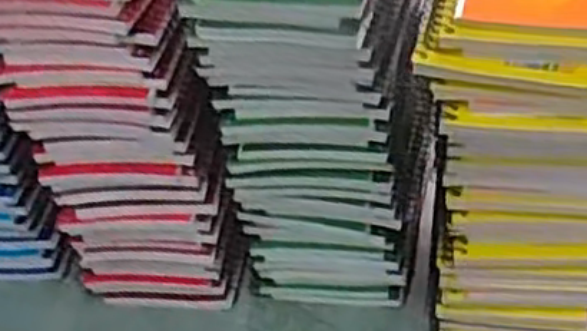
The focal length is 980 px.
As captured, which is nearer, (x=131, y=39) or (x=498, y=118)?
(x=498, y=118)

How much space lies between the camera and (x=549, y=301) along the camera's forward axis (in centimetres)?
52.1

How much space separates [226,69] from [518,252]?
0.583ft

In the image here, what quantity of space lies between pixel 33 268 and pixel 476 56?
0.352m

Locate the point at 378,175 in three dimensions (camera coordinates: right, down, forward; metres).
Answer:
(0.046, 0.006, 0.529)

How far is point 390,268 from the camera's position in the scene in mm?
579

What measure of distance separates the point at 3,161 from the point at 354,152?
21.8cm

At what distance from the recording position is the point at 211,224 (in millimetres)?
579

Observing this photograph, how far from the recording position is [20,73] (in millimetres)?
524

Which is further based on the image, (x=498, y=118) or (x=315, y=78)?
(x=315, y=78)

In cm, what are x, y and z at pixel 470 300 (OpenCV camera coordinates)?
(9.6, 7.3, 52.7)

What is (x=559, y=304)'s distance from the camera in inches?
20.52

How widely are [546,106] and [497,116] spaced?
0.022 m

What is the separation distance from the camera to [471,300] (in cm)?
52.7

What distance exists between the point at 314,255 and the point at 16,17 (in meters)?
0.218

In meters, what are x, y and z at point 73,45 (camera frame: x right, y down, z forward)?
(-0.112, -0.062, 0.511)

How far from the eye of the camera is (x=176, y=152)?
1.778 feet

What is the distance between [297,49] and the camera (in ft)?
1.572

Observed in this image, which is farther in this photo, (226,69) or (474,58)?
(226,69)

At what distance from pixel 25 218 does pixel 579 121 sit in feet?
1.171

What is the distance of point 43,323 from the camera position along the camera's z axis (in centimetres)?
63.2
